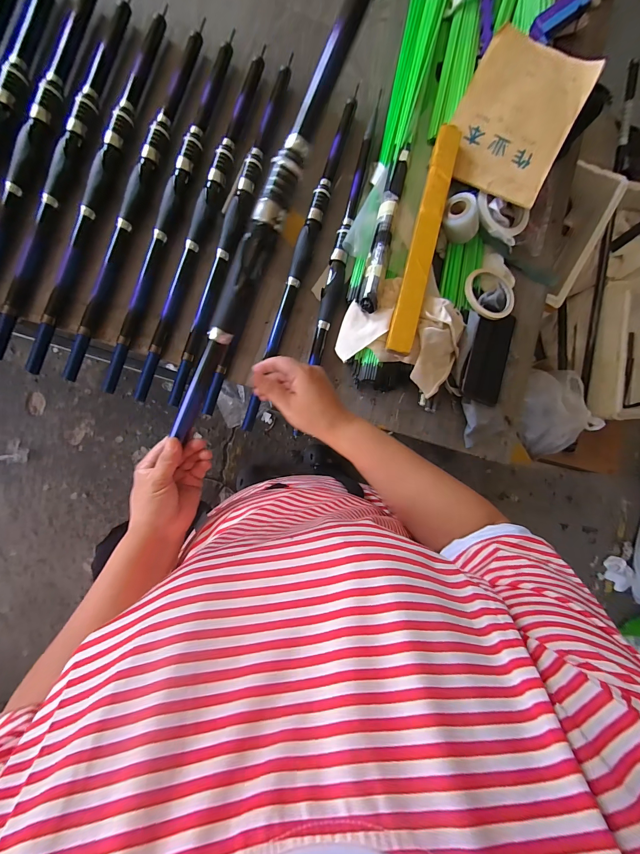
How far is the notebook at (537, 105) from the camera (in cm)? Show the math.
Edges: (550, 47), (481, 191)
Real span: about 26.7 cm
Apparent span = sqrt((550 - 481)^2 + (191 - 47)^2) = 160 px
Focal length: about 330 px
Depth = focal length * real span / apparent span = 330 * 26.7 / 160 = 55.1 cm
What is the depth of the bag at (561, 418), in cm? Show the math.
Edges: (541, 369), (541, 457)
Real span: about 22.3 cm
Apparent span = 457 - 369 = 88 px
Depth = focal length * real span / apparent span = 330 * 22.3 / 88 = 83.6 cm
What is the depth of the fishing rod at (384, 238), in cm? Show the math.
Edges: (403, 146), (365, 312)
Real span: about 26.5 cm
Apparent span = sqrt((403 - 365)^2 + (312 - 146)^2) = 170 px
Depth = focal length * real span / apparent span = 330 * 26.5 / 170 = 51.4 cm
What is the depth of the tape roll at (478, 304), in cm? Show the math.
Edges: (488, 269), (489, 320)
Real span: about 8.6 cm
Apparent span = sqrt((489 - 488)^2 + (320 - 269)^2) = 51 px
Depth = focal length * real span / apparent span = 330 * 8.6 / 51 = 55.6 cm
